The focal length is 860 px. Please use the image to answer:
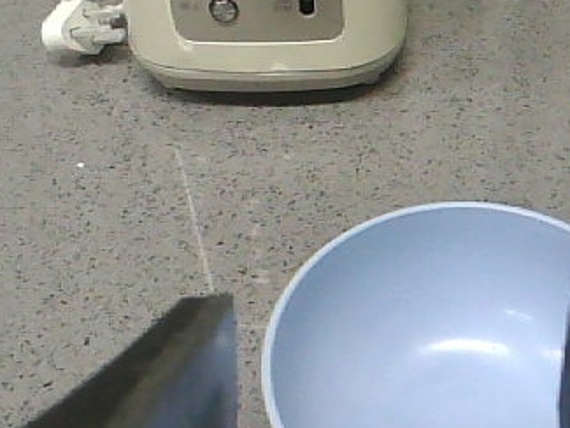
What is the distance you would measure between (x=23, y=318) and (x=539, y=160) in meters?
0.245

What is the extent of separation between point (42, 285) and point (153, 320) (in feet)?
0.179

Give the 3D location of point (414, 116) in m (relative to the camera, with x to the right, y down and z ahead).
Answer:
(0.069, -0.052, 0.451)

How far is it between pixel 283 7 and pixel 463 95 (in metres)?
0.113

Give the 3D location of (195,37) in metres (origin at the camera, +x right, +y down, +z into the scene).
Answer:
(-0.045, -0.088, 0.434)

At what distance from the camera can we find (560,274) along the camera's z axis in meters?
0.312

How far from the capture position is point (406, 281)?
1.068 ft

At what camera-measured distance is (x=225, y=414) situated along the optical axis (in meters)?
0.112

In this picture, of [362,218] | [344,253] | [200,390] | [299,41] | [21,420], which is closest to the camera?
[200,390]

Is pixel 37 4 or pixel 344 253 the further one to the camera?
pixel 37 4

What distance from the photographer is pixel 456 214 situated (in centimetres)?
31.8

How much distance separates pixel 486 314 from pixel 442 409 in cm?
4.0

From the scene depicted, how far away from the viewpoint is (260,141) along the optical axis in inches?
17.53

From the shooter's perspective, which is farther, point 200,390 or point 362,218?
point 362,218

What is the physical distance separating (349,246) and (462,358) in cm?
6.3

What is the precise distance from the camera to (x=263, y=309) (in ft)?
1.198

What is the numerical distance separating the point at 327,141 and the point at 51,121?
0.147 meters

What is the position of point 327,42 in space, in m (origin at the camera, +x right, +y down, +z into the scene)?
(0.021, -0.086, 0.430)

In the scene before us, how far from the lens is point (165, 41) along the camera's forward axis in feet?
1.443

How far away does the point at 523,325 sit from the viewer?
0.323 meters

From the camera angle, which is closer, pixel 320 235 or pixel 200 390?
pixel 200 390

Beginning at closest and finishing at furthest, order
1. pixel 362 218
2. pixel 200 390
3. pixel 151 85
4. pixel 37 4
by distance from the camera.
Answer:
pixel 200 390 → pixel 362 218 → pixel 151 85 → pixel 37 4

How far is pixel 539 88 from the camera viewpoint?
18.11 inches
